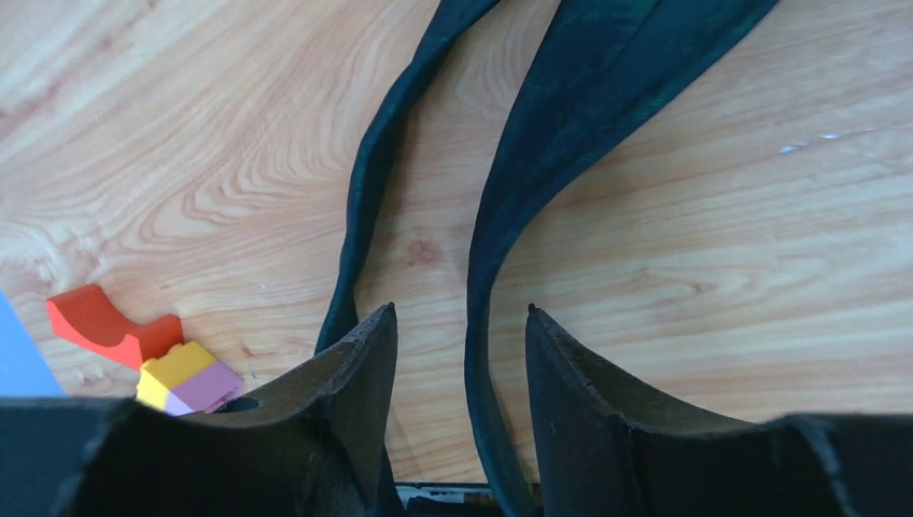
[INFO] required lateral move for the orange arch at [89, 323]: left
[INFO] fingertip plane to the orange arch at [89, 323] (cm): 6
